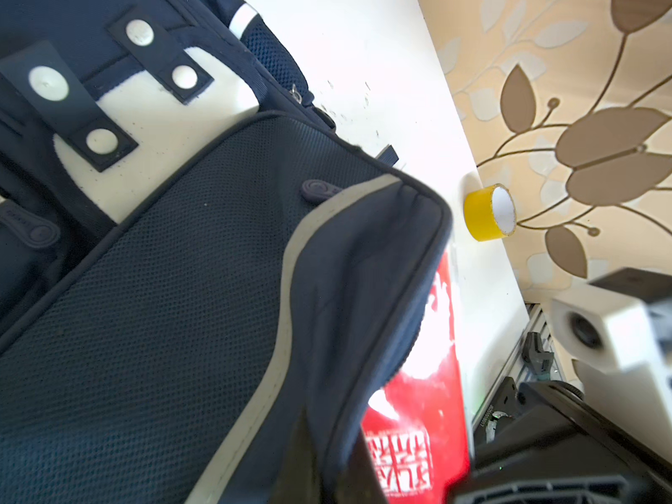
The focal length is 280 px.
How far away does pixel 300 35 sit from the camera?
13.87 inches

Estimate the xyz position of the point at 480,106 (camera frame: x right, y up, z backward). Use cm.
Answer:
(29.3, 27.6, -57.6)

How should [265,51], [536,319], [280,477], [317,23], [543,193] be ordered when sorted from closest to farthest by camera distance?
[280,477]
[265,51]
[317,23]
[543,193]
[536,319]

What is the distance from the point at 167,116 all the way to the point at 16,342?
126 millimetres

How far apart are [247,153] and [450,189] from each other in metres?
0.424

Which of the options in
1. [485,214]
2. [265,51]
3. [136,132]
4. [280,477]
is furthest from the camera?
[485,214]

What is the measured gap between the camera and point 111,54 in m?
0.159

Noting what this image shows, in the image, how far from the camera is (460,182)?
51.9 cm

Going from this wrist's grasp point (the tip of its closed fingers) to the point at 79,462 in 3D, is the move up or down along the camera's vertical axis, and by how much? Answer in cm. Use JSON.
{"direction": "down", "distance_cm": 2.5}

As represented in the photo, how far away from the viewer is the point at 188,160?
152 millimetres

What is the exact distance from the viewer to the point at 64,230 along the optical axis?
0.441 feet

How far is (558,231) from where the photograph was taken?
567 mm

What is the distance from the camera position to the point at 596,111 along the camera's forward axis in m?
0.468

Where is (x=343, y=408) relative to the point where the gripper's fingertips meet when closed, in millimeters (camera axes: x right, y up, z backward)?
(4, 12, 23)

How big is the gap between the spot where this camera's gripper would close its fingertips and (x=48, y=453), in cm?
11.1

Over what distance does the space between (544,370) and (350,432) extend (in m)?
0.667

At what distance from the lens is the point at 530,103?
52.2 centimetres

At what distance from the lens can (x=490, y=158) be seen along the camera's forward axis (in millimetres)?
601

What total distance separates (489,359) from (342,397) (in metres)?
0.512

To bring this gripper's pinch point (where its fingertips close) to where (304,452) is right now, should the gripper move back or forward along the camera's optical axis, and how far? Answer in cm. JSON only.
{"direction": "back", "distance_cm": 2.7}

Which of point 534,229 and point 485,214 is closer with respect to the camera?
point 485,214

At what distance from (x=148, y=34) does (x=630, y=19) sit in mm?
614

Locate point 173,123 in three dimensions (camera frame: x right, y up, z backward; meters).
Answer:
(-0.096, 0.071, -0.162)

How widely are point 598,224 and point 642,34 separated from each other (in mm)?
270

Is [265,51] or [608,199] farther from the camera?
[608,199]

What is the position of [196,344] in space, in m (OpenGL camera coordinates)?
(-0.061, -0.038, -0.121)
